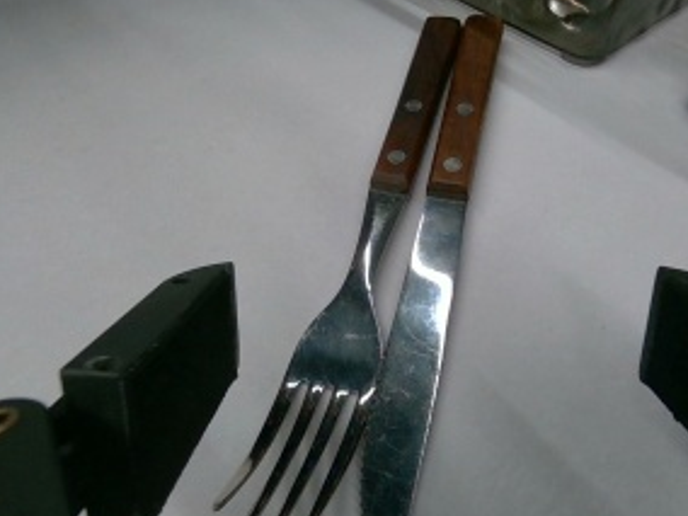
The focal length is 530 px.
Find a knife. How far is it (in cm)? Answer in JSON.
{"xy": [410, 367], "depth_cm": 13.3}
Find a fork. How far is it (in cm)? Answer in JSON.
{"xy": [340, 352], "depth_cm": 13.6}
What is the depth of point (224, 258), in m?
0.16
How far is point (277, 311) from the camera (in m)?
0.15
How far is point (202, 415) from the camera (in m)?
0.08
